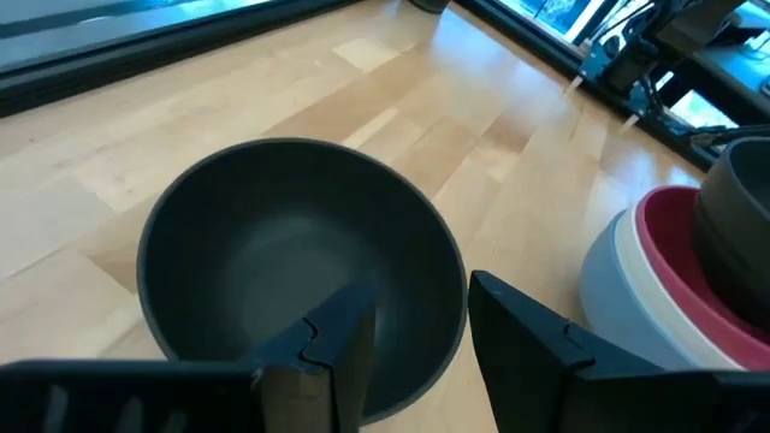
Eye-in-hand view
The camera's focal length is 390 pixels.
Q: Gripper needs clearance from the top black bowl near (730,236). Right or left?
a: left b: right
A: a: left
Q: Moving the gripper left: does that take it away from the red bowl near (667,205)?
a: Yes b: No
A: a: Yes
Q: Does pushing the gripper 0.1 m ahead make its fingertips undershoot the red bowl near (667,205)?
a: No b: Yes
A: b: Yes
